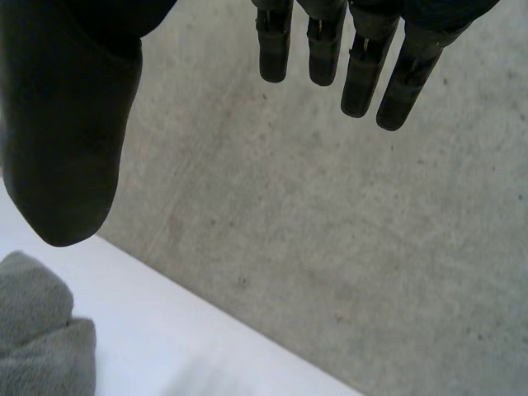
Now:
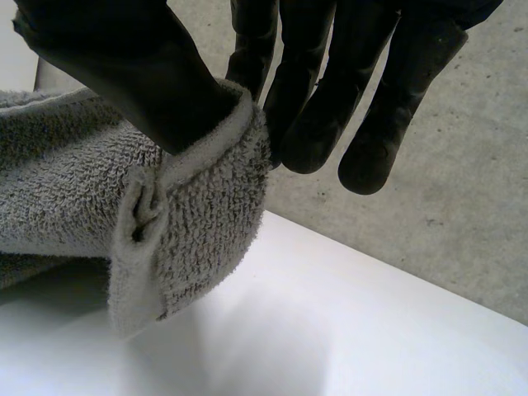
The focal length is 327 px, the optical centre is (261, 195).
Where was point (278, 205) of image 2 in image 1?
[199, 286]
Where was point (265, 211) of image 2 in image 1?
[185, 291]
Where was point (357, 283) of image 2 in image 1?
[262, 385]
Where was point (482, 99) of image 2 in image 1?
[390, 215]
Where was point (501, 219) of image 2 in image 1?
[399, 324]
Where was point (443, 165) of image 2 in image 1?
[354, 268]
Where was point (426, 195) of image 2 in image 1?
[337, 294]
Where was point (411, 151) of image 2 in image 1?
[327, 252]
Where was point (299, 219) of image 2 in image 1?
[219, 303]
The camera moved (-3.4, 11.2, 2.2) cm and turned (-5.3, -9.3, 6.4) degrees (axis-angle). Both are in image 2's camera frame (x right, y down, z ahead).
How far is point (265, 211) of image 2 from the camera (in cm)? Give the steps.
Match in image 1: (185, 291)
Lens distortion: small
With the camera's turn undone = (185, 291) rotated by (5.3, 9.3, -6.4) degrees = (249, 262)
Shift in y = 262 - 211 = 51 px
Pixels from centre = 262 - 195 = 67 px
Depth = (focal length × move down - pixels from centre × move ahead) / shift = (327 × 11.2 - 67 × 2.2) / 51 = (3662.4 - 147.4) / 51 = 3515 / 51 = 68.9 cm
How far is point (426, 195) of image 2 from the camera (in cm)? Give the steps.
Match in image 1: (337, 294)
Lens distortion: small
With the camera's turn undone = (337, 294) rotated by (5.3, 9.3, -6.4) degrees = (403, 254)
Shift in y = 254 - 195 = 59 px
Pixels from centre = 254 - 195 = 59 px
Depth = (focal length × move down - pixels from centre × move ahead) / shift = (327 × 11.2 - 59 × 2.2) / 59 = (3662.4 - 129.8) / 59 = 3532.6 / 59 = 59.9 cm
